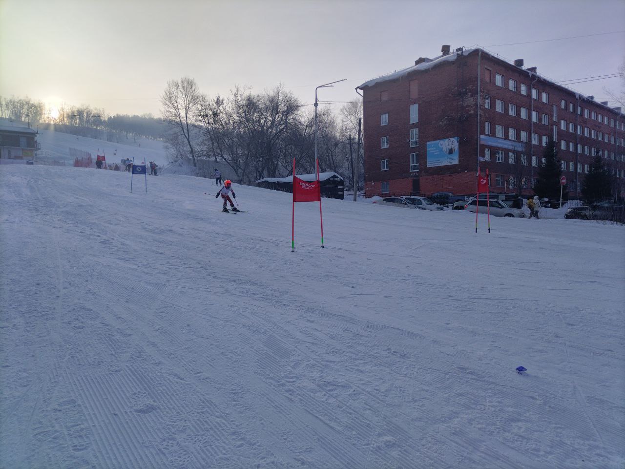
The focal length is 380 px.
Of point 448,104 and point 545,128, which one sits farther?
point 545,128

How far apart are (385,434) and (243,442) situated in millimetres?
1104

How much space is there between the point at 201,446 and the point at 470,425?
2.14 meters

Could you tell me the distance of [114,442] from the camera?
2.91 m

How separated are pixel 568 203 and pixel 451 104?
1628cm

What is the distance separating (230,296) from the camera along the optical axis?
6156mm

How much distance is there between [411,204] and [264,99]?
33506mm

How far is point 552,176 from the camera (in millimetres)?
38625

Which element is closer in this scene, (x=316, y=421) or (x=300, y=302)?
(x=316, y=421)

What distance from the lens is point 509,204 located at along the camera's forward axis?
2772cm

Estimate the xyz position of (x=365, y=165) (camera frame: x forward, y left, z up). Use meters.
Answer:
(51.97, -7.29, 9.36)

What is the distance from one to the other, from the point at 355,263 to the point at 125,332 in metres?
5.15

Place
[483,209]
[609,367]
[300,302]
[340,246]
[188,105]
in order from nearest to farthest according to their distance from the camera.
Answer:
[609,367]
[300,302]
[340,246]
[483,209]
[188,105]

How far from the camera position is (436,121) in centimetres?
4350

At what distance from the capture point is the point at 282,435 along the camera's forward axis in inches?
118

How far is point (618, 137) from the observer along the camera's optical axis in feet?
176

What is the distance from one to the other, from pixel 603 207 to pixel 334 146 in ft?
166

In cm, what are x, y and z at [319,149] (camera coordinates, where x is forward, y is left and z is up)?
(6925, -120, 1540)

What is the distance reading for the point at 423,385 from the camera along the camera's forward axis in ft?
12.0

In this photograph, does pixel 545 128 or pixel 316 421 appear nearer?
pixel 316 421

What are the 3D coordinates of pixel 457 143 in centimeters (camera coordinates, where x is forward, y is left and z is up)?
(4150, -1577, 986)

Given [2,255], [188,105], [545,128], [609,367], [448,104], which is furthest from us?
[188,105]

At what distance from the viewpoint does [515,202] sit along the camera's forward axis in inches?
1073
